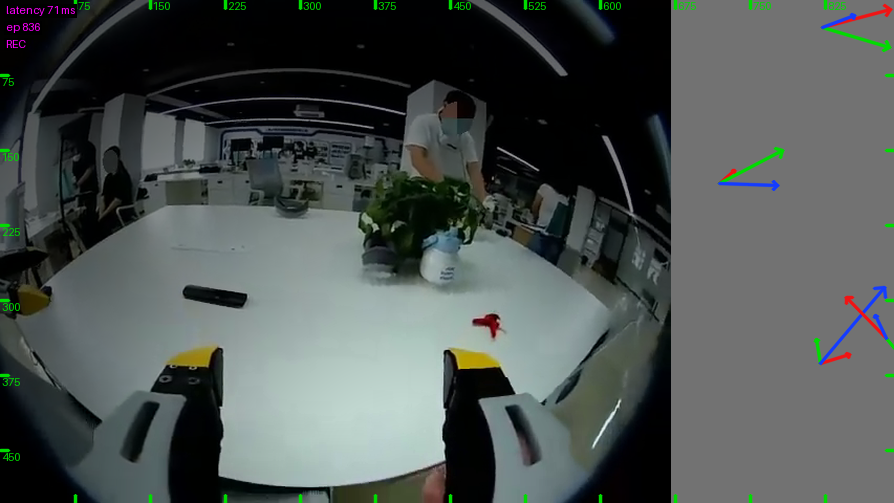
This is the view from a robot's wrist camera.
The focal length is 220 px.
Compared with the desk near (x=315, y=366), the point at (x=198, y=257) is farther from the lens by 25.9 centimetres.
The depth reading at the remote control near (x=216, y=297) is 40.0 centimetres.
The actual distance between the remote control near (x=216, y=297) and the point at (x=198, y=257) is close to 23.6 centimetres.
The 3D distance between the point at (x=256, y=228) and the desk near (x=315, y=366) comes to 63.4 centimetres.
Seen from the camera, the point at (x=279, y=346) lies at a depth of 33.0 centimetres.
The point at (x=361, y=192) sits 257.3 centimetres from the camera.
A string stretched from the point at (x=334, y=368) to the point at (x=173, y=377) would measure 27.7 centimetres.
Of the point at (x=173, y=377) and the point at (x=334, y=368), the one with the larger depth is the point at (x=334, y=368).
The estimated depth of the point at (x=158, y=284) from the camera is 41.1 centimetres.
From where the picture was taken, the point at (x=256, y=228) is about 81.4 centimetres away.
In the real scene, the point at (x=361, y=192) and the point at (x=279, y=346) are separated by 243.8 centimetres, point to point.
